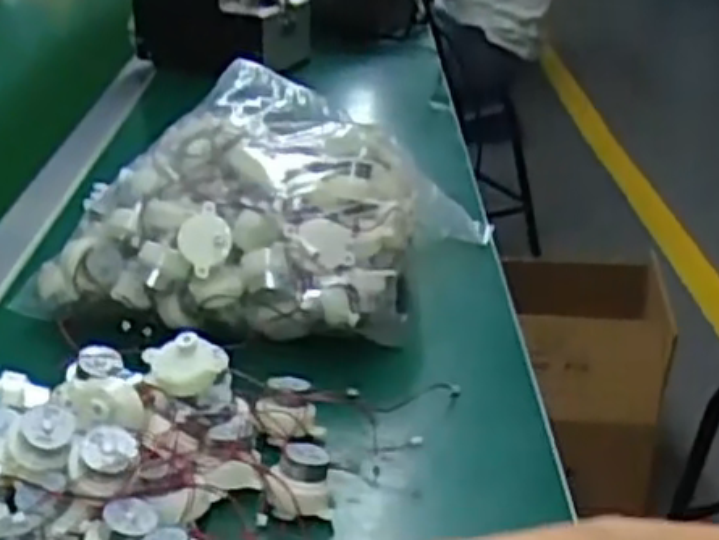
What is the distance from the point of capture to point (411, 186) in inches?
27.80

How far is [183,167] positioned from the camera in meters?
0.65

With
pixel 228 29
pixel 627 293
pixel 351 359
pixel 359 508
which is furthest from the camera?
pixel 627 293

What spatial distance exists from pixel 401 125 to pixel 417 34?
373mm

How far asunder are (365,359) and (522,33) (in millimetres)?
1634

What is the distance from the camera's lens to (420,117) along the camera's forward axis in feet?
3.55

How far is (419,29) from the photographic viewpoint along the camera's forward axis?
4.570 feet

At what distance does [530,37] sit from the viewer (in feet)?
7.13

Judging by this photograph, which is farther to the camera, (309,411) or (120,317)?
(120,317)

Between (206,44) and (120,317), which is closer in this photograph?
(120,317)

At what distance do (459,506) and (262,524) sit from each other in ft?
0.33

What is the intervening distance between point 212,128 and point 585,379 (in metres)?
0.96

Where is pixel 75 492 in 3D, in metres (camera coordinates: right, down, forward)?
(-0.127, 0.099, 0.455)

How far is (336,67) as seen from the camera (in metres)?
1.24

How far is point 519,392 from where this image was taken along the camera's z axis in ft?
1.95

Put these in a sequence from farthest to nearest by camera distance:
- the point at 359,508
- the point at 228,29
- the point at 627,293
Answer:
the point at 627,293 > the point at 228,29 > the point at 359,508

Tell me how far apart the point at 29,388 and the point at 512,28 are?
5.478ft

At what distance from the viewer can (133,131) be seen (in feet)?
3.55

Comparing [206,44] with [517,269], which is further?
[517,269]

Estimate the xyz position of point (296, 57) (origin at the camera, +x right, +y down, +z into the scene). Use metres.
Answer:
(-0.077, -0.260, 1.235)

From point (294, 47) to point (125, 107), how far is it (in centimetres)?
23.7

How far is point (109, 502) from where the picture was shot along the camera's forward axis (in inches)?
18.02

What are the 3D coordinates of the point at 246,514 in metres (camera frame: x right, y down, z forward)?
(-0.054, 0.117, 0.483)
